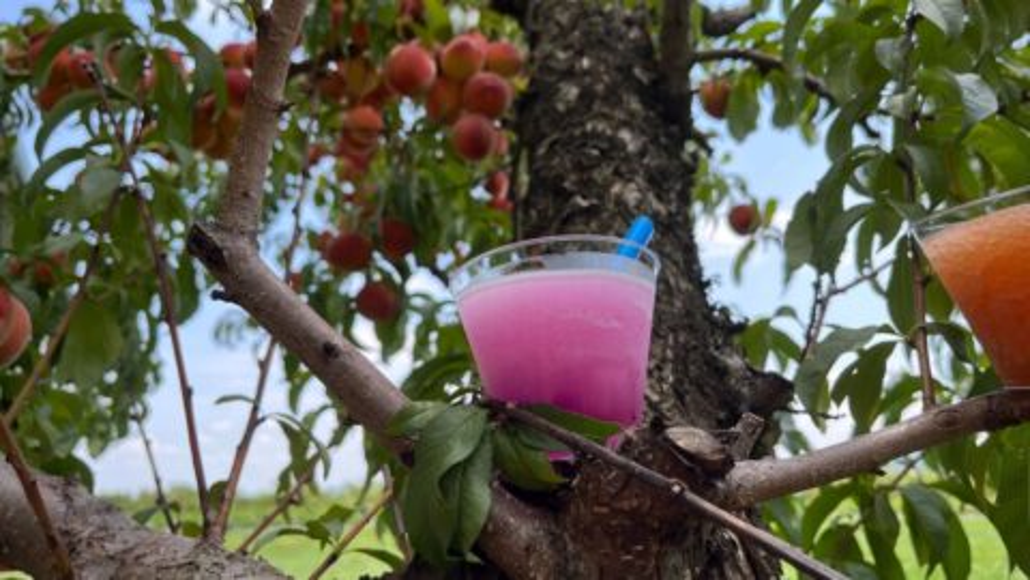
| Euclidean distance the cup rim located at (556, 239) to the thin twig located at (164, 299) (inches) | 9.3 |
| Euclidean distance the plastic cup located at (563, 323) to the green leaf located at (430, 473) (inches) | 4.1 |
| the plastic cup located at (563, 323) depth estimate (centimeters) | 69.7 |
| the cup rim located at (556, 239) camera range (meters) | 0.715 |
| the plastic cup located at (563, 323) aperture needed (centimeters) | 9.7 |
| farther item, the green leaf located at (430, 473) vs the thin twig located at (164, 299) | thin twig |
